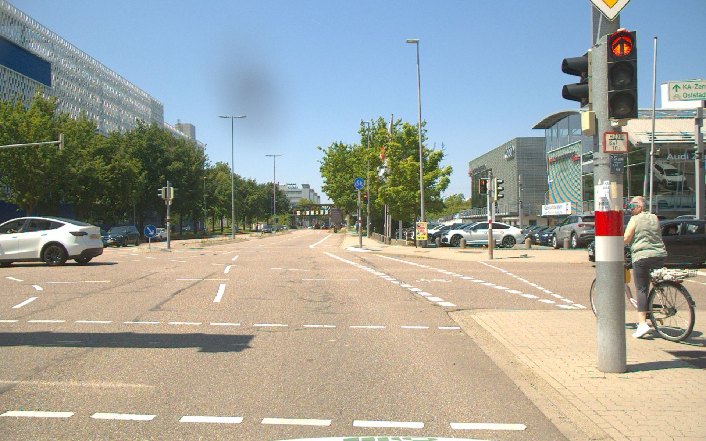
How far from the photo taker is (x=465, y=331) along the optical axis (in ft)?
26.5

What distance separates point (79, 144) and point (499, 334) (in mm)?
55003

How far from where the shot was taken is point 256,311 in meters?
9.64

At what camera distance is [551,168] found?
62.6 metres

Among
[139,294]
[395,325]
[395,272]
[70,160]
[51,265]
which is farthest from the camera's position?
[70,160]

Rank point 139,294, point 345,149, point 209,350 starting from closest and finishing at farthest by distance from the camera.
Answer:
point 209,350 < point 139,294 < point 345,149

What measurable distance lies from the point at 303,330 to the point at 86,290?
272 inches

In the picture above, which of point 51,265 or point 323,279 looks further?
point 51,265

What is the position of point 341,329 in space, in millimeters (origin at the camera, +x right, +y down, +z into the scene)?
(-244, 1474, 8160)

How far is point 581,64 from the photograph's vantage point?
6.15 m

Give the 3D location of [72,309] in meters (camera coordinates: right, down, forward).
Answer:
(-4.69, 1.45, 9.74)

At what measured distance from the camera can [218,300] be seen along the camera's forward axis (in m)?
11.1

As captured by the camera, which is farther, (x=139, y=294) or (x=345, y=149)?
(x=345, y=149)

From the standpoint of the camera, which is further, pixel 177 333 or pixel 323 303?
pixel 323 303

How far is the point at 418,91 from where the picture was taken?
30.3 metres

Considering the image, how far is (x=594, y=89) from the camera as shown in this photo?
6.25 metres

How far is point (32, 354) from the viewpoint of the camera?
21.3 ft

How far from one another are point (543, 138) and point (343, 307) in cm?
7050

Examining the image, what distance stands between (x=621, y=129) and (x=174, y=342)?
44.4m

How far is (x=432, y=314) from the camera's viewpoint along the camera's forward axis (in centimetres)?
944

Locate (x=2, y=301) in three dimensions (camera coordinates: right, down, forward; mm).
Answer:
(-6521, 1486, 10875)

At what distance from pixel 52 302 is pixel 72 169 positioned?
45947mm

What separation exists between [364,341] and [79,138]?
5443cm
